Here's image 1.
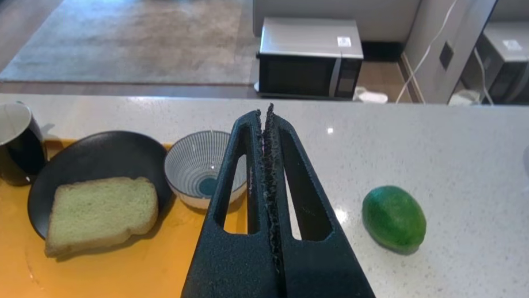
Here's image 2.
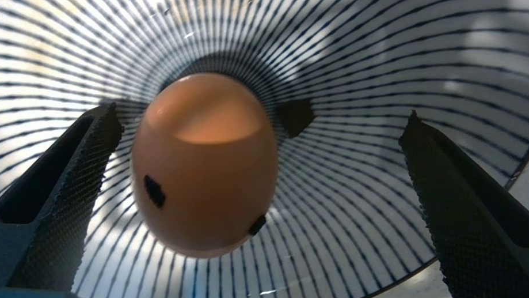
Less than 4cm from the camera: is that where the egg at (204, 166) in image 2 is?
no
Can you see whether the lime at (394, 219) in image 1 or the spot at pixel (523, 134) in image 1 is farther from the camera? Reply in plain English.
The spot at pixel (523, 134) in image 1 is deeper.
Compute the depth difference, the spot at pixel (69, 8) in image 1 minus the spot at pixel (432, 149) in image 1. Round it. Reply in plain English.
Around 202cm deeper.
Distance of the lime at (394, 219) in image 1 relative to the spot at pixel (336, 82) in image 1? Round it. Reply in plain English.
About 154cm.
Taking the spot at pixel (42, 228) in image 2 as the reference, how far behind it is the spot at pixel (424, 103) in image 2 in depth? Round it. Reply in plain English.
6cm farther.
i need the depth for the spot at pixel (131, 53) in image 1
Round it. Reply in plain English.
The camera is 223cm from the spot at pixel (131, 53) in image 1.
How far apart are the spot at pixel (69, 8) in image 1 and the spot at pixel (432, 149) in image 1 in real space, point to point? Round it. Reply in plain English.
Somewhere around 285cm.
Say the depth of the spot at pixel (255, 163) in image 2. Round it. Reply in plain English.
Around 10cm.
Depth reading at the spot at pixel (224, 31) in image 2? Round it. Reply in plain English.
12cm or so.
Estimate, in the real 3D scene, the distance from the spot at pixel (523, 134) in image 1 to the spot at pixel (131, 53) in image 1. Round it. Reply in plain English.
The distance is about 211cm.
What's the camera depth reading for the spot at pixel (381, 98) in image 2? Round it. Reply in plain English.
The spot at pixel (381, 98) in image 2 sits about 13cm away.
